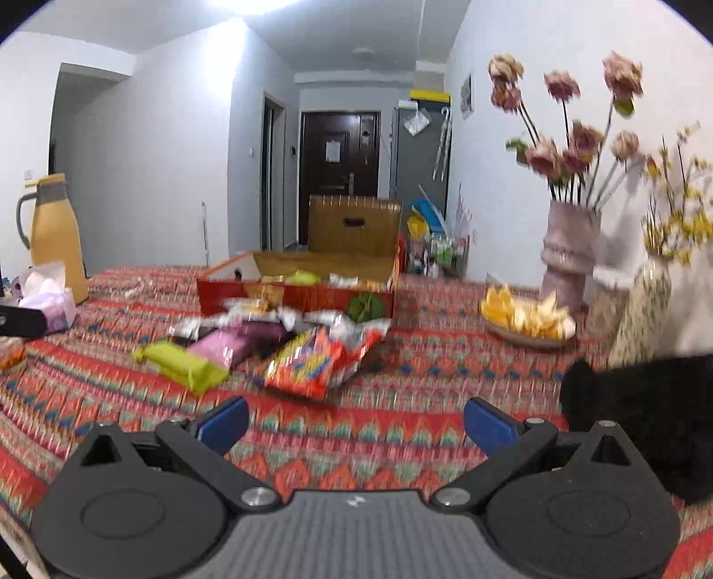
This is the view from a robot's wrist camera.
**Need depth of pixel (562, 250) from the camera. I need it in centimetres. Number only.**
57.2

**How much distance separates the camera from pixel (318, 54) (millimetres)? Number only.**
3034

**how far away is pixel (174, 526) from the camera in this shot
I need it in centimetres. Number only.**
4.2

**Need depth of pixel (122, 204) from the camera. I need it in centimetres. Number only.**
266.7

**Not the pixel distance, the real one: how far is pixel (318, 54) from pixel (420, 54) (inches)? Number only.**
50.4

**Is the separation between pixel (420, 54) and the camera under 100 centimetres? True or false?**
False

